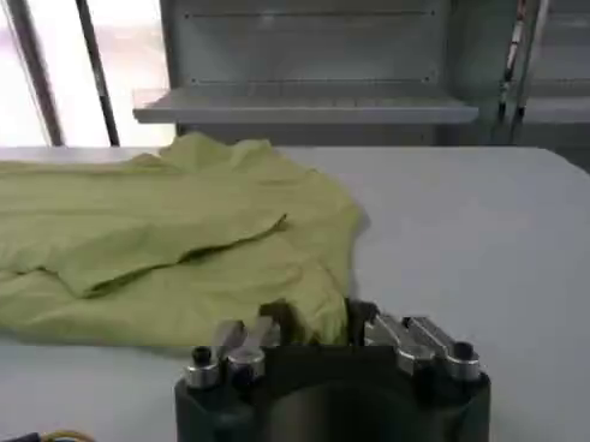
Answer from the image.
Please report the distance between the lens and the surface at (361, 52). (Unit: m) Format: JSON
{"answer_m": 1.30}

Now determine: the surface at (127, 298) or the surface at (95, 95), which is farther from the camera? Format: JSON
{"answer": "surface at (95, 95)"}

What is the distance between the camera and the surface at (369, 294)? (Unit: m) Format: JSON
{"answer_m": 0.25}

What's the camera depth reading for the surface at (43, 114)? (Unit: m) Format: JSON
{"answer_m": 1.75}

Tell me how far into the scene the surface at (371, 166) sits, measured from the camera. (Unit: m) Format: JSON
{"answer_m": 0.46}

Report the point-to-point distance between the surface at (334, 142) and the surface at (127, 298). (Unit: m) Format: JSON
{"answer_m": 1.23}

